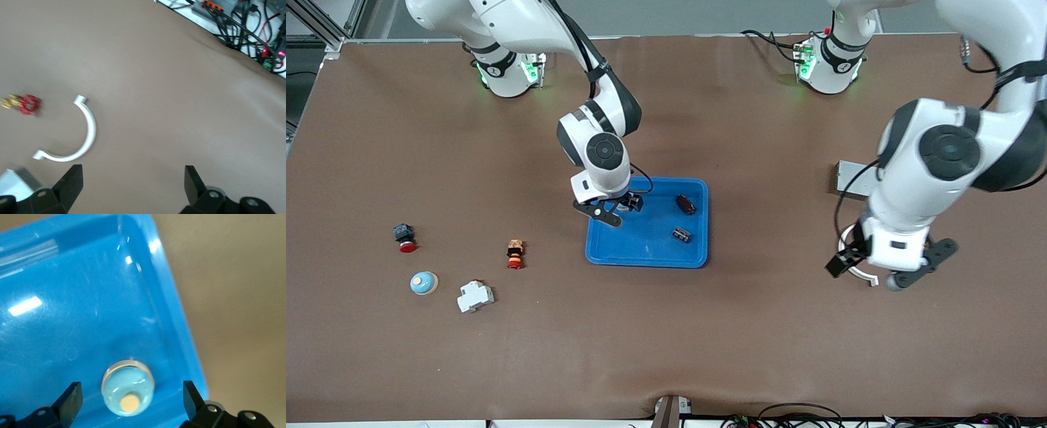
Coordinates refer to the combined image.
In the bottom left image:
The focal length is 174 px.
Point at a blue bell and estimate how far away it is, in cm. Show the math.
Location: (128, 385)
Endpoints: (128, 359), (128, 416)
Size in the image = 416 - 359 = 57 px
True size ≈ 6.4 cm
Depth = focal length · true size / size in the image = 174 · 6.4 / 57 = 19.5 cm
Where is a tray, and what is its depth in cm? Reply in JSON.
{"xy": [67, 303], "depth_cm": 19.5}
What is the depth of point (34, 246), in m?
0.16
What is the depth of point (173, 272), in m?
0.21
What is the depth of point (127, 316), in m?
0.21
